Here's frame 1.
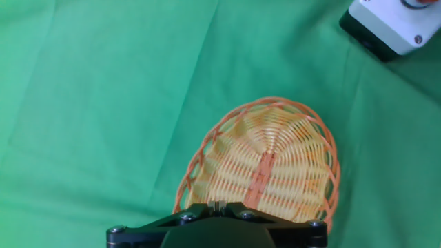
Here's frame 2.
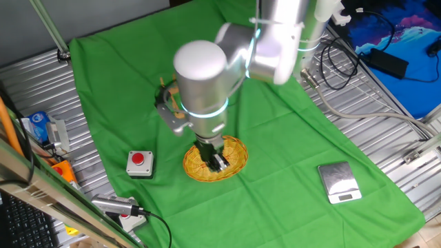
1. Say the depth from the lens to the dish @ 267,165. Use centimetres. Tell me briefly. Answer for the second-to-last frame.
About 33.2 centimetres.
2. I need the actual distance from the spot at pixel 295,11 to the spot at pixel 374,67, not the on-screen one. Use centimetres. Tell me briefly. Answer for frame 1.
About 10.5 centimetres, straight-line.
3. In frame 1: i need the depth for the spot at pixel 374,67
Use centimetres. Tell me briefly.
33.9 centimetres from the camera.
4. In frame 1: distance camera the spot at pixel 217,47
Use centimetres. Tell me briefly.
Maybe 35.3 centimetres.
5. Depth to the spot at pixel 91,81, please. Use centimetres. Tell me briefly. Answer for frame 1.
Estimated at 36.2 centimetres.
